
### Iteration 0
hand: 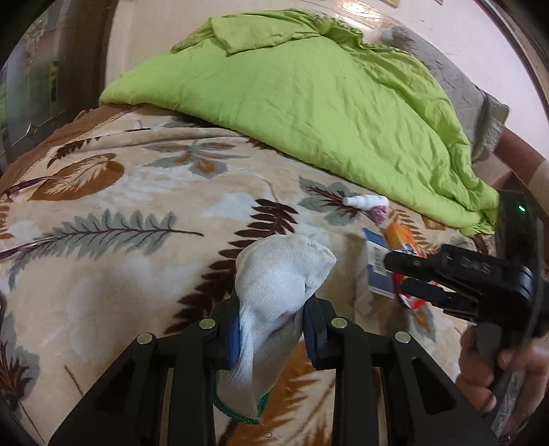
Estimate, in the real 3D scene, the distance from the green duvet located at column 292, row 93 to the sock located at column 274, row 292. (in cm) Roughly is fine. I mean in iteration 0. ~42 centimetres

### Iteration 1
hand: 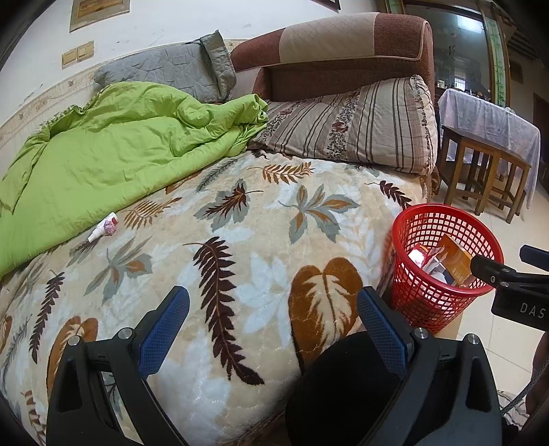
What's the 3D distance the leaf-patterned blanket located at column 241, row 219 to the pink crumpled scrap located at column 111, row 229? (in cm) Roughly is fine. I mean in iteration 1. ~32 centimetres
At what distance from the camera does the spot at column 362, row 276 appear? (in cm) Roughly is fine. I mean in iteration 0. ~21 centimetres
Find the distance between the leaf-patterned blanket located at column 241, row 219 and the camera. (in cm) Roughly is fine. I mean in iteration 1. ~37 centimetres
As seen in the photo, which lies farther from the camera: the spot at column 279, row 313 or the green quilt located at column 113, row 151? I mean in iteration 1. the green quilt located at column 113, row 151
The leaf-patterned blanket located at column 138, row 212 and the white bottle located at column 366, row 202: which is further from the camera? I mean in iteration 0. the white bottle
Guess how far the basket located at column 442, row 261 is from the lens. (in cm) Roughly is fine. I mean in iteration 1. ~29 centimetres
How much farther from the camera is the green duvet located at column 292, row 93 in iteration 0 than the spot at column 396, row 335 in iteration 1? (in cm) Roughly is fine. 31 centimetres
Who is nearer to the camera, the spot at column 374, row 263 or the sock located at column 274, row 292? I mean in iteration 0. the sock located at column 274, row 292
